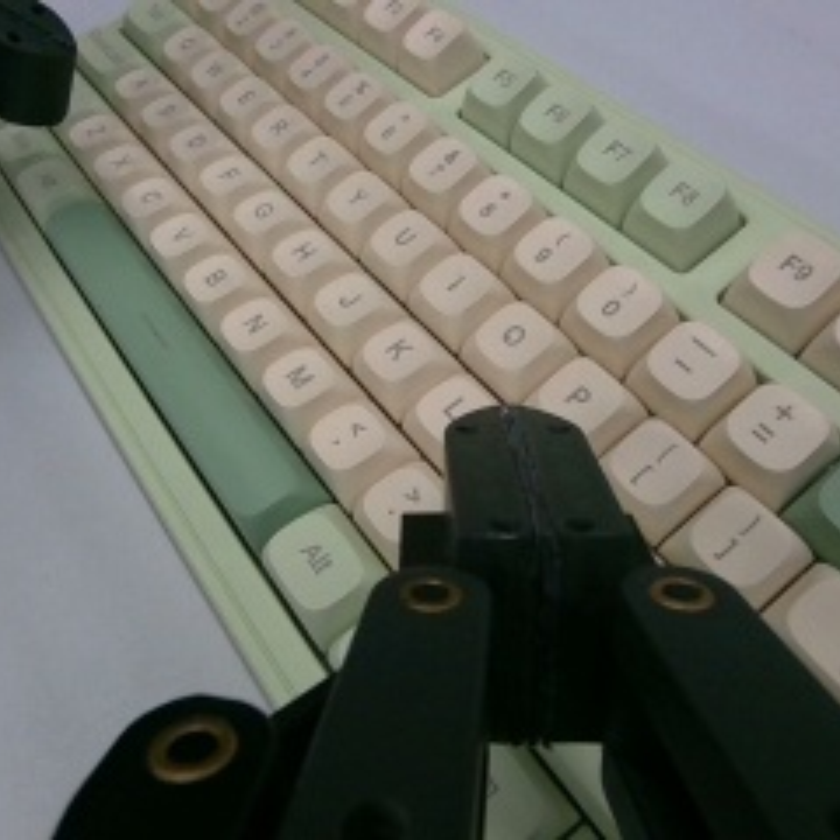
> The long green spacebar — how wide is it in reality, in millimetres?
roughly 18 mm
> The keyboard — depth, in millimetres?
Looks like 177 mm.
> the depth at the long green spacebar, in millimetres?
The camera is 147 mm from the long green spacebar.
